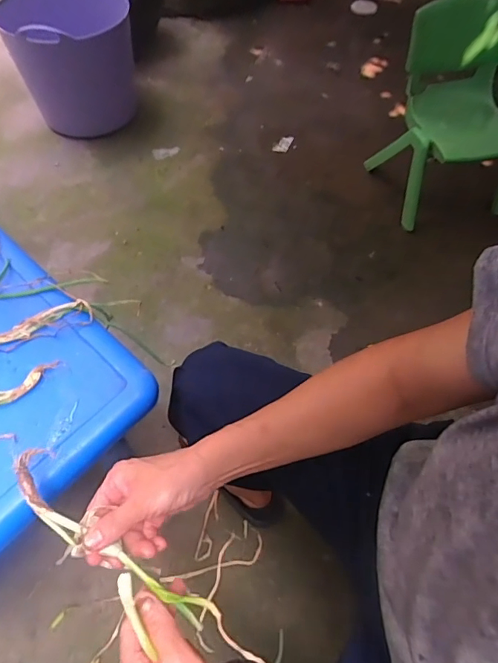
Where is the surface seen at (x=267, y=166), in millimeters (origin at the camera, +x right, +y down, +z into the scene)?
(61, -557, 1469)

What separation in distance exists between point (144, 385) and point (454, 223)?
3.621ft

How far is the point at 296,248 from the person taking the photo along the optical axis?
1.25 metres

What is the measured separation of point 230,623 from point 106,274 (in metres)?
0.85

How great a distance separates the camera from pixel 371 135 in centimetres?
152.6

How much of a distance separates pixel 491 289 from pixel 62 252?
47.27 inches

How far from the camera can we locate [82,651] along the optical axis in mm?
831

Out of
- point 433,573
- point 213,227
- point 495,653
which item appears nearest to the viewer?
point 495,653

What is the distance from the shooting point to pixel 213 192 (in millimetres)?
1355

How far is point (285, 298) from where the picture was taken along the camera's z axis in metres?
1.23

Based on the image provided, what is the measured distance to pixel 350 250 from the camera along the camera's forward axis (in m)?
1.26

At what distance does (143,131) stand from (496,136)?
1092 mm

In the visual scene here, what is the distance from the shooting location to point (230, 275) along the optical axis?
121.7 cm

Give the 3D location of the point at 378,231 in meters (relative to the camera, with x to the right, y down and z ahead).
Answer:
(0.379, -0.294, 1.290)

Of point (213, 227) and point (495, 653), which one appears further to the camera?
point (213, 227)

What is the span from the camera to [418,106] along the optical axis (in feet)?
3.95

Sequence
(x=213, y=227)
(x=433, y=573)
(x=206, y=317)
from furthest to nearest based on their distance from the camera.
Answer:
(x=213, y=227) > (x=206, y=317) > (x=433, y=573)

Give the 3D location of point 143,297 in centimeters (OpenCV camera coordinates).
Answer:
(-28.2, -9.2, 119.3)

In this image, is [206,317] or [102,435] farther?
[206,317]

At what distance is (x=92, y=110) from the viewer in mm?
1411

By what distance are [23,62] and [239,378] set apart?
4.128 ft

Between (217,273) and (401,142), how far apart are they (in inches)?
24.72

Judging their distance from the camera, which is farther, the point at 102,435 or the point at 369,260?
the point at 369,260
